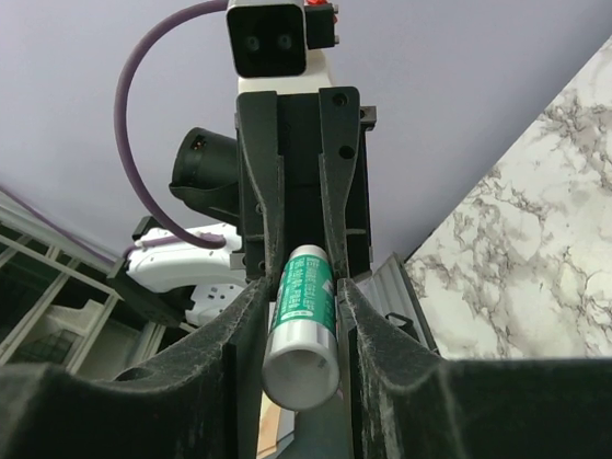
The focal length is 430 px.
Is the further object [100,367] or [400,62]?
[100,367]

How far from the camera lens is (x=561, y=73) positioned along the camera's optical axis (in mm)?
683

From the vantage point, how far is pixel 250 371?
112mm

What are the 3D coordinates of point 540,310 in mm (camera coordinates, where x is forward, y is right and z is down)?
(488, 273, 95)

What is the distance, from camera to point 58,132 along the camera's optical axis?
709 millimetres

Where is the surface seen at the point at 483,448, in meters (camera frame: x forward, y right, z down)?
(0.030, 0.012, 0.015)

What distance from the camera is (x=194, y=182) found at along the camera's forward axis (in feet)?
1.029

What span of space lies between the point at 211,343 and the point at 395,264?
2.476 ft

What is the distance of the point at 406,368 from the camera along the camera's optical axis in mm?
72

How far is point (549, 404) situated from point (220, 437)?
0.219ft

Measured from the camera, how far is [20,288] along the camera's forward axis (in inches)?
97.37

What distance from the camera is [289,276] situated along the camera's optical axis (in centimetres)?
14.9

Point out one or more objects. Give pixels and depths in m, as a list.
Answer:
- glue stick (307,316): 0.120 m

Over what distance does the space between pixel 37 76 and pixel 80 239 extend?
28.8 cm

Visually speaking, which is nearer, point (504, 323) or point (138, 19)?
point (504, 323)

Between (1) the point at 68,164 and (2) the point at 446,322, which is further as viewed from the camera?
(1) the point at 68,164

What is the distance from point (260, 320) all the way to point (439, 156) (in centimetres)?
68.9

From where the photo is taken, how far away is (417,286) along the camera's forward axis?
72.7 centimetres
